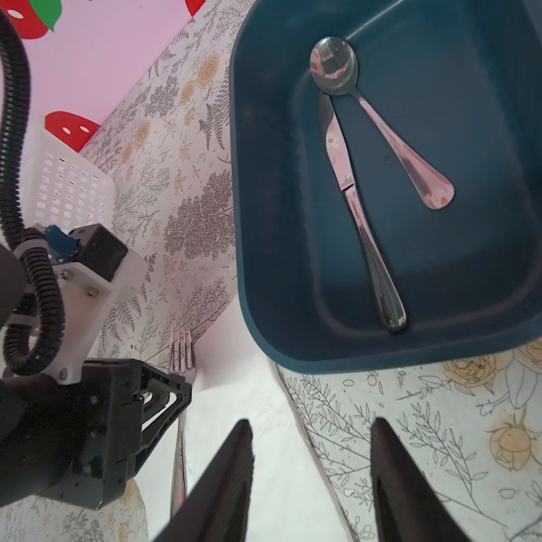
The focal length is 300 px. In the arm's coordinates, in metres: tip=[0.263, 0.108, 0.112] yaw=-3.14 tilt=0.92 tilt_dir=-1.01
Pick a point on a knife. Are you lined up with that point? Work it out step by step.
Knife: at (393, 313)
Going straight down, the gripper lands at: (409, 399)
Gap right in the picture ≈ -0.002 m
Gap up in the picture ≈ 0.045 m
Picture right, in the arm's axes = (cos(yaw), sin(yaw)) = (cos(-3.14), sin(-3.14)) = (-1.000, -0.002)
Picture up, in the arm's axes = (-sin(yaw), cos(yaw)) = (0.002, -1.000)
Move = gap right * picture right + gap up * picture up = -0.002 * (-1.000, -0.002) + 0.045 * (0.002, -1.000) = (0.002, -0.045) m
Target = tip + move = (0.263, 0.108) + (0.002, -0.045) = (0.265, 0.063) m
Distance to move = sqrt(0.002^2 + (-0.045)^2) = 0.045 m
Lined up (within 0.02 m)? 0.045 >= 0.02, so no
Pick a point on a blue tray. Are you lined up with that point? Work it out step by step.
Blue tray: at (498, 264)
Going straight down, the gripper lands at: (409, 399)
Gap right in the picture ≈ 0.055 m
Gap up in the picture ≈ 0.065 m
Picture right, in the arm's axes = (cos(yaw), sin(yaw)) = (cos(-3.14), sin(-3.14)) = (-1.000, -0.002)
Picture up, in the arm's axes = (-sin(yaw), cos(yaw)) = (0.002, -1.000)
Move = gap right * picture right + gap up * picture up = 0.055 * (-1.000, -0.002) + 0.065 * (0.002, -1.000) = (-0.055, -0.065) m
Target = tip + move = (0.263, 0.108) + (-0.055, -0.065) = (0.208, 0.043) m
Distance to move = sqrt((-0.055)^2 + (-0.065)^2) = 0.085 m
Lined up (within 0.02 m)? 0.085 >= 0.02, so no
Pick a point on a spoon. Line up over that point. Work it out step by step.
Spoon: at (332, 61)
Going straight down, the gripper lands at: (409, 399)
Gap right in the picture ≈ -0.026 m
Gap up in the picture ≈ 0.219 m
Picture right, in the arm's axes = (cos(yaw), sin(yaw)) = (cos(-3.14), sin(-3.14)) = (-1.000, -0.002)
Picture up, in the arm's axes = (-sin(yaw), cos(yaw)) = (0.002, -1.000)
Move = gap right * picture right + gap up * picture up = -0.026 * (-1.000, -0.002) + 0.219 * (0.002, -1.000) = (0.026, -0.219) m
Target = tip + move = (0.263, 0.108) + (0.026, -0.219) = (0.289, -0.111) m
Distance to move = sqrt(0.026^2 + (-0.219)^2) = 0.221 m
Lined up before the move (within 0.02 m)? 0.221 >= 0.02, so no
